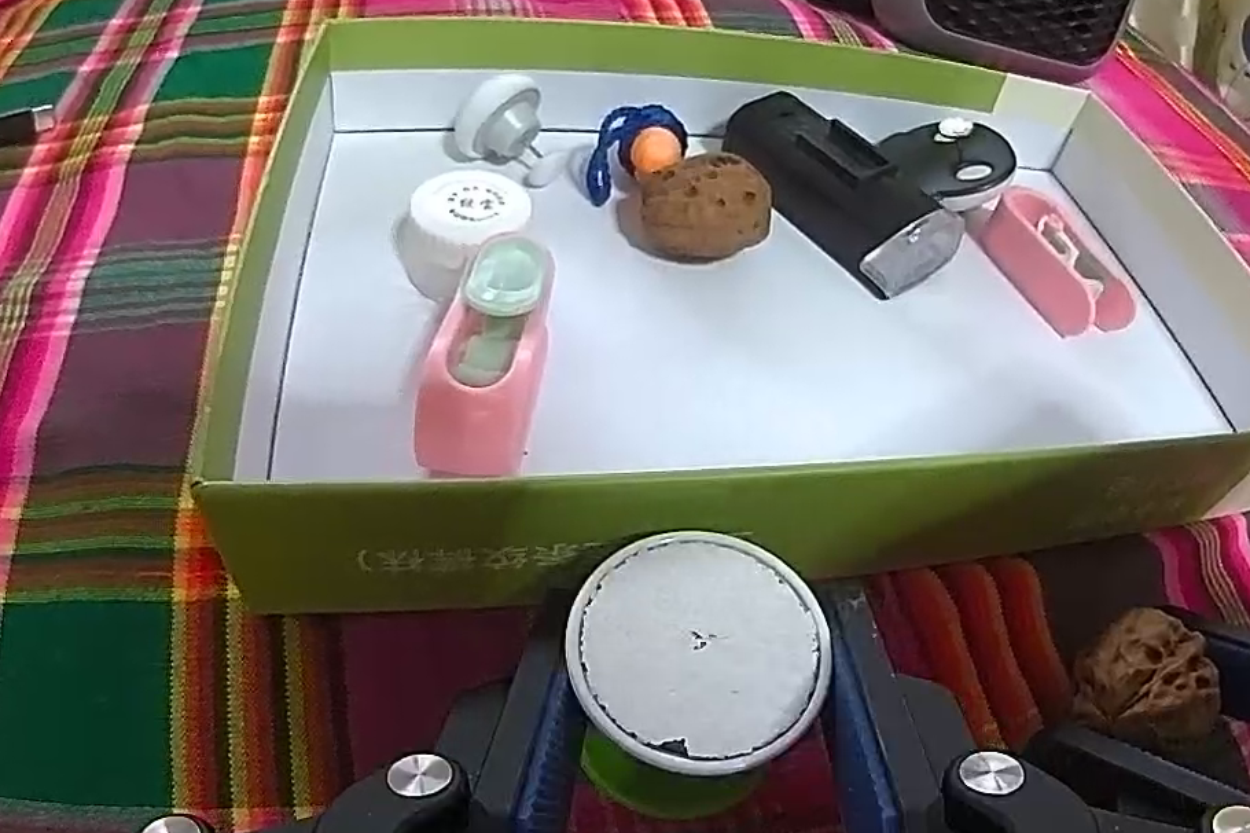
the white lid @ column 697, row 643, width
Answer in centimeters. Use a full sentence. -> The width across the white lid @ column 697, row 643 works out to 3.4 cm.
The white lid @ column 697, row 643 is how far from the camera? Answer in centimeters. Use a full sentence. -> Relative to the camera, the white lid @ column 697, row 643 sits at a depth of 10.4 cm.
